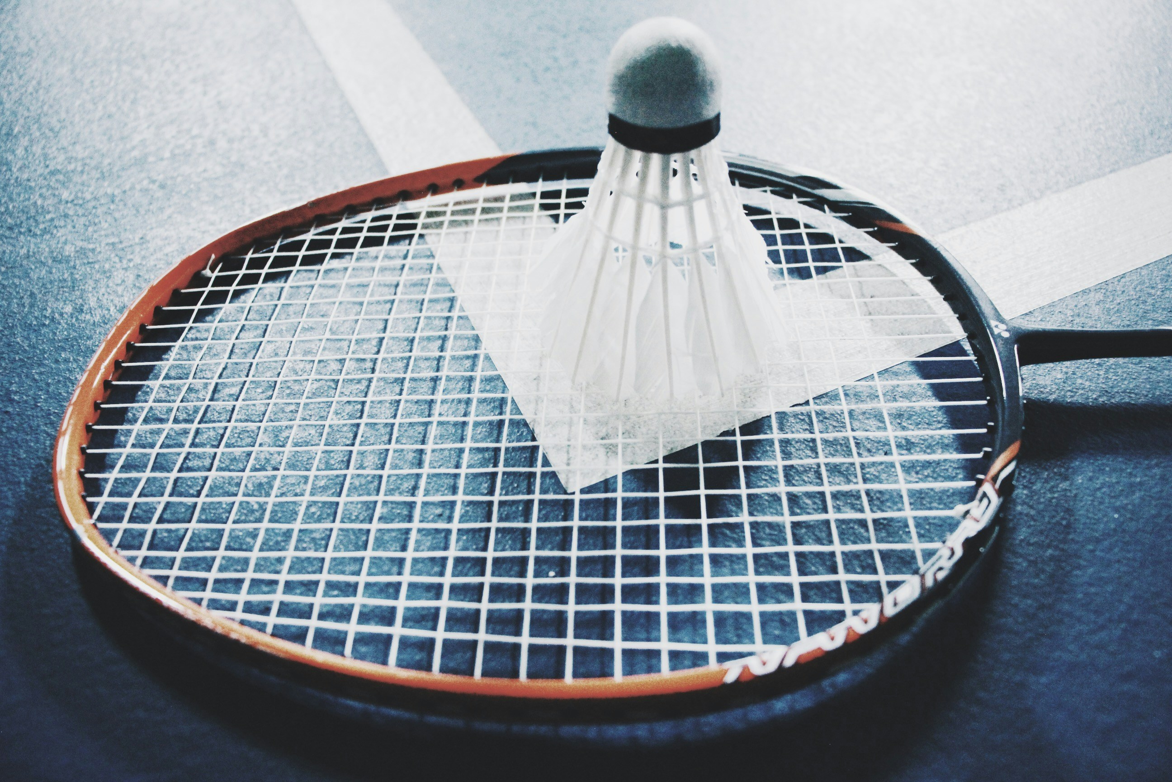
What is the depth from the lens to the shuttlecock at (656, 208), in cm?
47.3
